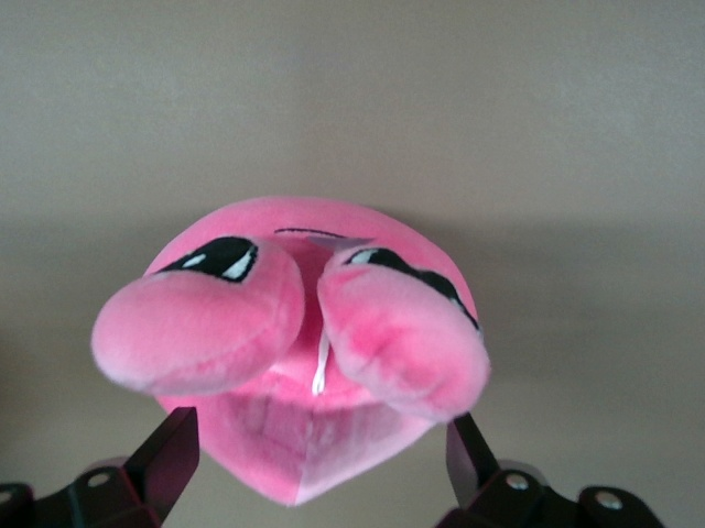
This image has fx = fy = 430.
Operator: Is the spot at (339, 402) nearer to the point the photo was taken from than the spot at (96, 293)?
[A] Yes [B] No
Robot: A
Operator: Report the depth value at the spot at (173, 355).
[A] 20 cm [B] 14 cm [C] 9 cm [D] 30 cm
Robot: C
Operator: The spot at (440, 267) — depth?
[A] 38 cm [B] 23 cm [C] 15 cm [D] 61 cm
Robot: B
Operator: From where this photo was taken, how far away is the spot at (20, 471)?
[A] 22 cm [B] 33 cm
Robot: B
